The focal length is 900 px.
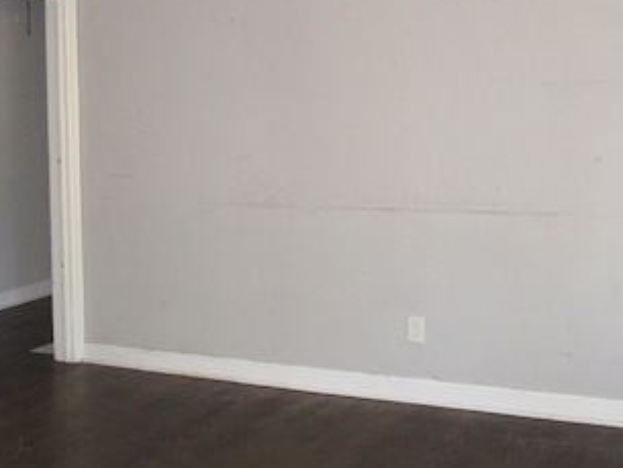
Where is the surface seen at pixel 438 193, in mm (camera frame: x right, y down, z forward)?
(576, -189, 4134)

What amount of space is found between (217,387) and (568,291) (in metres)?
1.76

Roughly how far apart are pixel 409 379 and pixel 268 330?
747 millimetres

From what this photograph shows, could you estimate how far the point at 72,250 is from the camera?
484 centimetres

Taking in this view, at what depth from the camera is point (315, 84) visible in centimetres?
430

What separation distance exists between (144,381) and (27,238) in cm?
229

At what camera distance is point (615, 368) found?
3.94 metres

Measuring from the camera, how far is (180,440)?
12.4ft

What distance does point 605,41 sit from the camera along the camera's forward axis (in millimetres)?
3801

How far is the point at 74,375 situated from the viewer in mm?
4701

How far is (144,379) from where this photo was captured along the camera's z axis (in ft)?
15.2

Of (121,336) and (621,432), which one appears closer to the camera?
(621,432)

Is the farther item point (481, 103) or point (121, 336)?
point (121, 336)

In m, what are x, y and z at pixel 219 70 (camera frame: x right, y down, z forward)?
(-0.46, -0.83, 4.48)

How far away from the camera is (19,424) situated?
3.96 metres

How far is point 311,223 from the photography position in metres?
4.39

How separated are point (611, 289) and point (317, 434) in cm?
139

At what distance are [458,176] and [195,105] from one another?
55.1 inches

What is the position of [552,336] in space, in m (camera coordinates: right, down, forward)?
(1.05, 0.44, 4.02)

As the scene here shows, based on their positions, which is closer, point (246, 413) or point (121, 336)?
point (246, 413)

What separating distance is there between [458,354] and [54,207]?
7.43ft
